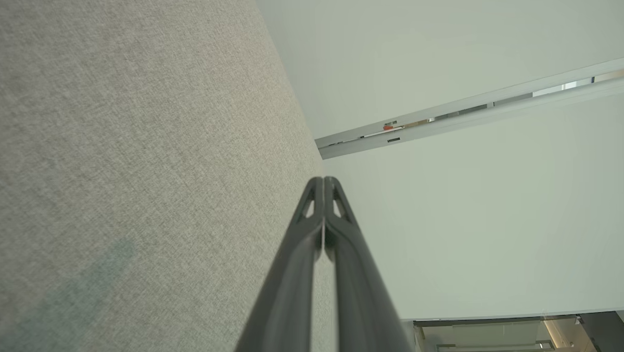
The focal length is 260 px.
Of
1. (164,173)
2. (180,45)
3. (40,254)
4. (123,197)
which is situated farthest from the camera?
(180,45)

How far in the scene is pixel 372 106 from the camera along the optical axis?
676 millimetres

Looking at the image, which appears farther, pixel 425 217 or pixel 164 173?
pixel 425 217

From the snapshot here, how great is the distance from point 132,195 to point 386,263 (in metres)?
0.991

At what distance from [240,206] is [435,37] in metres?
0.588

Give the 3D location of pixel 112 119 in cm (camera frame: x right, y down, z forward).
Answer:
(-11.4, -3.2, 14.2)

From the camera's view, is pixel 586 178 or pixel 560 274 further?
pixel 560 274

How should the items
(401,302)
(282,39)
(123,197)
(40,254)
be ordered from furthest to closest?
(401,302), (282,39), (123,197), (40,254)

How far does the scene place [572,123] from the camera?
1.939ft

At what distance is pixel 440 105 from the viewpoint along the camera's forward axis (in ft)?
2.089

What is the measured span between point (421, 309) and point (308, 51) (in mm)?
1145

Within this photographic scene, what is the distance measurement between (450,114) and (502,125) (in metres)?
0.136

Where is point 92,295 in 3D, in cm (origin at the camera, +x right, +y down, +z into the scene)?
(-10.7, 5.9, 12.1)

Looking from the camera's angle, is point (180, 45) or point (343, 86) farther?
point (343, 86)

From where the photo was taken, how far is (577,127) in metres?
0.592

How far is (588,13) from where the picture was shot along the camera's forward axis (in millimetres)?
464

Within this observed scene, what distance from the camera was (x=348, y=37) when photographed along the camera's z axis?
0.595 m

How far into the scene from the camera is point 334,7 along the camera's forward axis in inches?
22.27

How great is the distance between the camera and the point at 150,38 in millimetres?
175

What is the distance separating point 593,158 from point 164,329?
97.8 centimetres

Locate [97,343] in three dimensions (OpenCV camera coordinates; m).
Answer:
(-0.104, 0.082, 0.119)

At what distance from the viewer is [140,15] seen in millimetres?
171

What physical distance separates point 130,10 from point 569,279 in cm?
138.7
